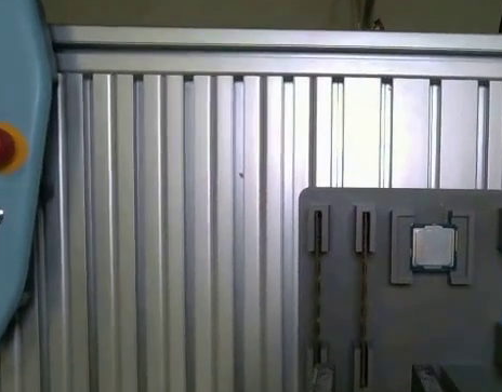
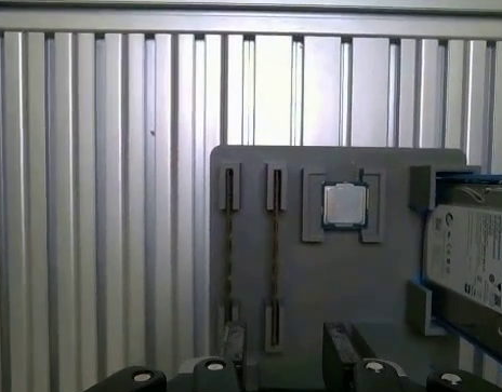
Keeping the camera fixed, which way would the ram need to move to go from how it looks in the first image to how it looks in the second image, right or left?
left
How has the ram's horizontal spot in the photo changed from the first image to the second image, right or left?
left
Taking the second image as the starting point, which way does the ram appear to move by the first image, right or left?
right
